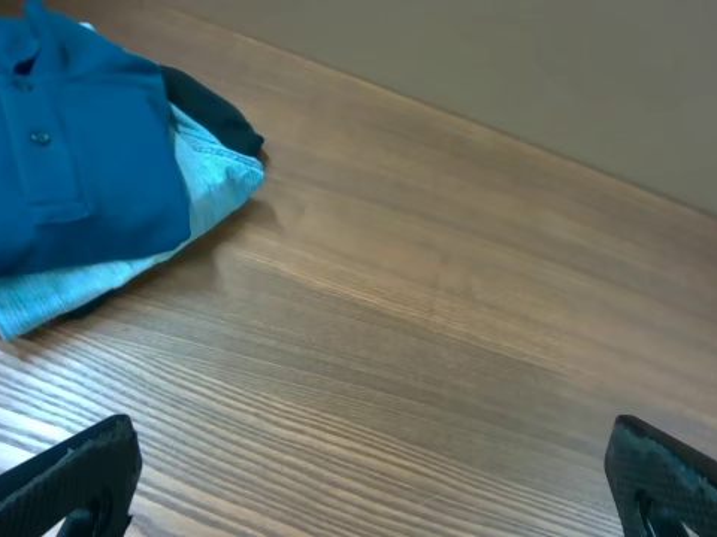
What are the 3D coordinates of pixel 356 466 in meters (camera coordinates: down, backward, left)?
(0.159, -0.390, 0.001)

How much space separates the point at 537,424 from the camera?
1.481 feet

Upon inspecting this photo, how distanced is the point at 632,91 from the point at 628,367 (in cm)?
36.9

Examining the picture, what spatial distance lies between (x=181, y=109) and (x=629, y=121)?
586mm

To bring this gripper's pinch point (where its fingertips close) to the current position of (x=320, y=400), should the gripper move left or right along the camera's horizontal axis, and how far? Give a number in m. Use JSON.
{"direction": "left", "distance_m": 0.035}

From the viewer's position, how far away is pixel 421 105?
28.20 inches

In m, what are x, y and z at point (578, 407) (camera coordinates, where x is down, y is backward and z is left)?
(0.140, -0.474, -0.220)

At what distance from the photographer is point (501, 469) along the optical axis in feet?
1.37

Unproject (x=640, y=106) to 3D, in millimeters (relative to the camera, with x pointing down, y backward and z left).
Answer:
(-221, -642, -384)

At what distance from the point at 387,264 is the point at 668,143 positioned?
1.548 ft

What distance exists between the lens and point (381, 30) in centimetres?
65.2

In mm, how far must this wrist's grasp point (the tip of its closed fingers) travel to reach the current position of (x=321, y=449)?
318

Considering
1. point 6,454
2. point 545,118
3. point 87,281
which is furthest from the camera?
point 545,118

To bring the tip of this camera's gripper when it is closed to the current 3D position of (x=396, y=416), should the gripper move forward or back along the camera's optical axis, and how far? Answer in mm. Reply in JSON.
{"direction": "forward", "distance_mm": 327}

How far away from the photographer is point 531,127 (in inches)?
27.83

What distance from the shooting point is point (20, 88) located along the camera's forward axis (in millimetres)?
378

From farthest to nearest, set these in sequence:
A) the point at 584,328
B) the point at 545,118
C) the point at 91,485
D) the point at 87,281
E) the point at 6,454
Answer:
1. the point at 545,118
2. the point at 584,328
3. the point at 87,281
4. the point at 6,454
5. the point at 91,485

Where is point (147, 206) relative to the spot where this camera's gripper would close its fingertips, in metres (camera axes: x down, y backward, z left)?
(-0.082, -0.289, 0.168)

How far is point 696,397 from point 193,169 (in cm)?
58.1

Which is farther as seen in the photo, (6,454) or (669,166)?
(669,166)

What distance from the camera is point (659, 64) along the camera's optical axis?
59.4 centimetres

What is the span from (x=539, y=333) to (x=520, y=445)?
132 mm

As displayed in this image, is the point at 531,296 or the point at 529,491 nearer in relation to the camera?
the point at 529,491

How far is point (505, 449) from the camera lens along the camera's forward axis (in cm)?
42.9

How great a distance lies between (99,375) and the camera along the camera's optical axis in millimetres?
384

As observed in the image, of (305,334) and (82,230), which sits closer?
(82,230)

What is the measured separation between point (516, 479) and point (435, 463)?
0.246 ft
